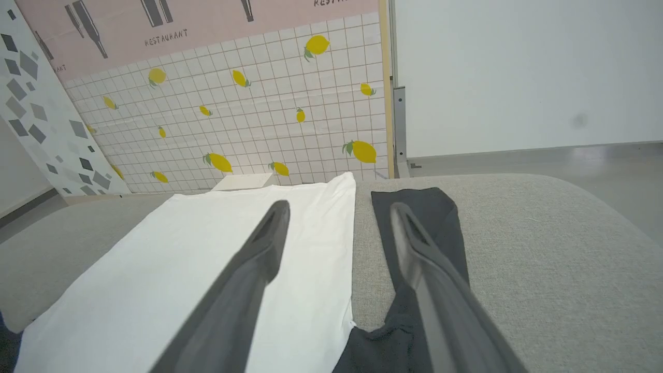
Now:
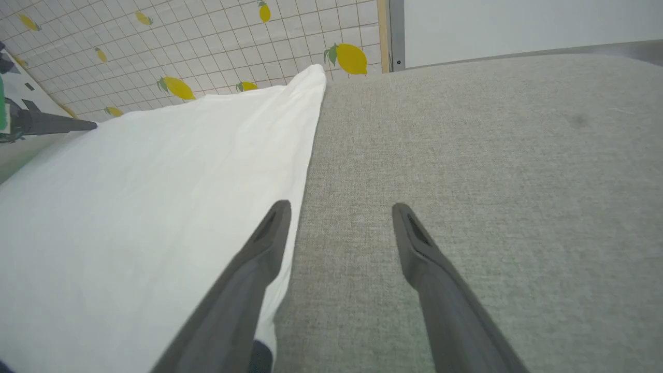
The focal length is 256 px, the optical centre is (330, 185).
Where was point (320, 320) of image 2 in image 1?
[368, 322]
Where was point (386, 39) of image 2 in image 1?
[391, 140]
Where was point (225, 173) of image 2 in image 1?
[301, 243]
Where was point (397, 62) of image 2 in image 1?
[399, 153]
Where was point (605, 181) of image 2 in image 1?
[514, 260]
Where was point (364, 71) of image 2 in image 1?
[374, 161]
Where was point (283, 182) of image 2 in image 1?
[338, 252]
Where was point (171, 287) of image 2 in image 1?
[284, 306]
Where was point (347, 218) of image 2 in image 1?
[377, 273]
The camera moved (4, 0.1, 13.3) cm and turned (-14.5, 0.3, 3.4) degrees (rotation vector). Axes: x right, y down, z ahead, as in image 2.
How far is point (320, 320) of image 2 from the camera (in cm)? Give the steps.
Same point in image 1: (368, 322)
Lens distortion: small
Without the rotation = (368, 322) rotated by (14.5, -0.3, -3.4) degrees = (369, 245)
Disparity in y = 245 - 320 = -75 px
Pixels from centre = 245 - 185 = 60 px
Depth = (focal length * move down - pixels from centre * move ahead) / disparity = (256 * 0.1 - 60 * 13.3) / (-75) = (25.6 - 798) / (-75) = -772.4 / (-75) = 10.3 cm
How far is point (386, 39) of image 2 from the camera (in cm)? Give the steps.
Same point in image 1: (391, 140)
Lens distortion: small
Without the rotation = (391, 140) rotated by (14.5, -0.3, -3.4) degrees = (390, 65)
Disparity in y = 65 - 39 = 26 px
Pixels from centre = 65 - 185 = -120 px
Depth = (focal length * move down - pixels from centre * move ahead) / disparity = (256 * 0.1 - (-120) * 13.3) / 26 = (25.6 - (-1596)) / 26 = 1621.6 / 26 = 62.4 cm
